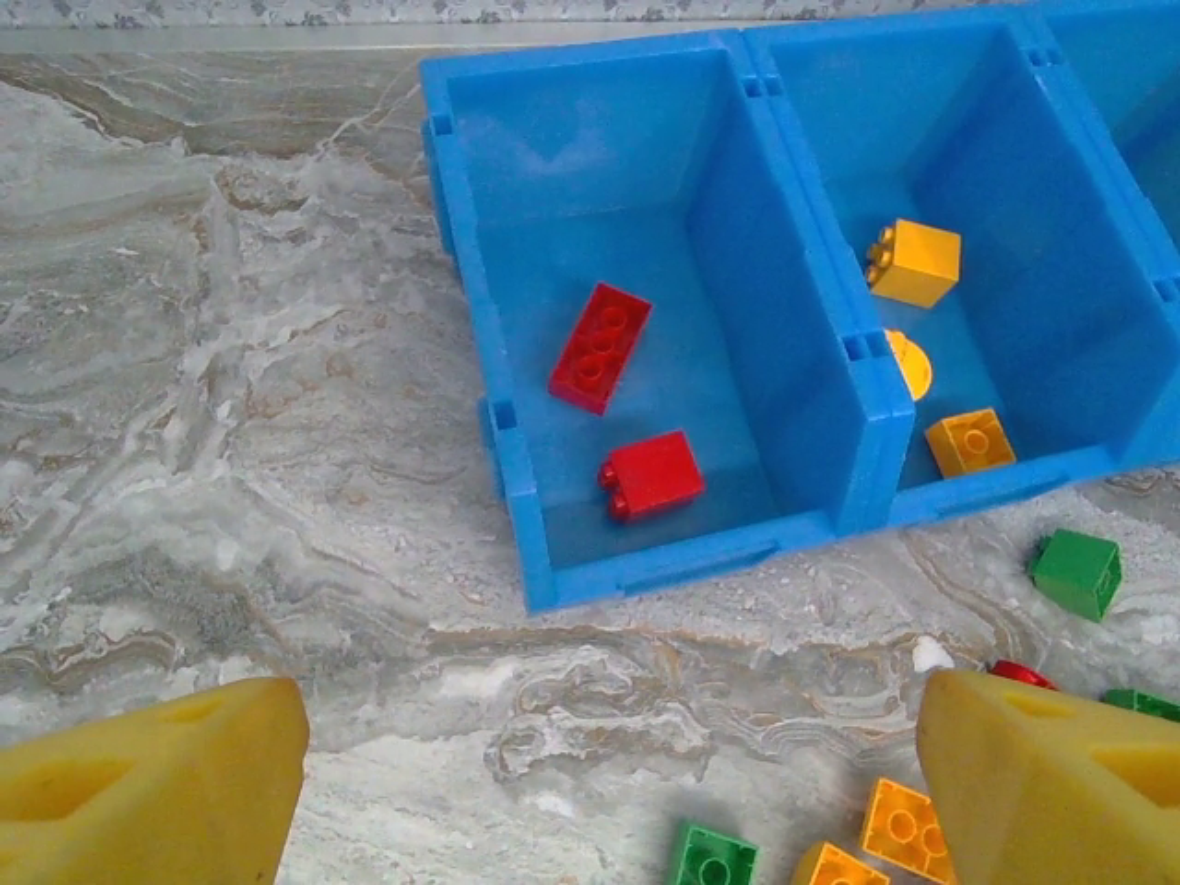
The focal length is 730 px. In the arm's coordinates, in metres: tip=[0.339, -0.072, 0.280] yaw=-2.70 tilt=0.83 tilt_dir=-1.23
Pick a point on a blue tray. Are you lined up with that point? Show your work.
Blue tray: pixel (714, 174)
Spot straight below the gripper: (549, 727)
Error right in the picture: about 0.077 m
Error up in the picture: about 0.268 m
Picture right, in the arm's axes = (cos(yaw), sin(yaw)) = (cos(-2.70), sin(-2.70)) = (-0.904, -0.427)
Picture up, in the arm's axes = (-sin(yaw), cos(yaw)) = (0.427, -0.904)
Move = error right * picture right + error up * picture up = 0.077 * (-0.904, -0.427) + 0.268 * (0.427, -0.904) = (0.045, -0.275) m
Target = tip + move = (0.339, -0.072) + (0.045, -0.275) = (0.384, -0.347) m
Distance to move = sqrt(0.045^2 + (-0.275)^2) = 0.279 m
Lined up (within 0.02 m)? 0.279 >= 0.02, so no
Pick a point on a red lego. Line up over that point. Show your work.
Red lego: pixel (596, 354)
Spot straight below the gripper: (549, 727)
Error right in the picture: about 0.019 m
Error up in the picture: about 0.180 m
Picture right, in the arm's axes = (cos(yaw), sin(yaw)) = (cos(-2.70), sin(-2.70)) = (-0.904, -0.427)
Picture up, in the arm's axes = (-sin(yaw), cos(yaw)) = (0.427, -0.904)
Move = error right * picture right + error up * picture up = 0.019 * (-0.904, -0.427) + 0.180 * (0.427, -0.904) = (0.060, -0.171) m
Target = tip + move = (0.339, -0.072) + (0.060, -0.171) = (0.399, -0.243) m
Distance to move = sqrt(0.060^2 + (-0.171)^2) = 0.181 m
Lined up before the move (within 0.02 m)? 0.181 >= 0.02, so no
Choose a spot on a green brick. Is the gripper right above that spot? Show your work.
Green brick: pixel (1075, 570)
Spot straight below the gripper: (549, 727)
Error right in the picture: about 0.265 m
Error up in the picture: about 0.073 m
Picture right, in the arm's axes = (cos(yaw), sin(yaw)) = (cos(-2.70), sin(-2.70)) = (-0.904, -0.427)
Picture up, in the arm's axes = (-sin(yaw), cos(yaw)) = (0.427, -0.904)
Move = error right * picture right + error up * picture up = 0.265 * (-0.904, -0.427) + 0.073 * (0.427, -0.904) = (-0.208, -0.179) m
Target = tip + move = (0.339, -0.072) + (-0.208, -0.179) = (0.131, -0.251) m
Distance to move = sqrt((-0.208)^2 + (-0.179)^2) = 0.274 m
Lined up (within 0.02 m)? 0.274 >= 0.02, so no
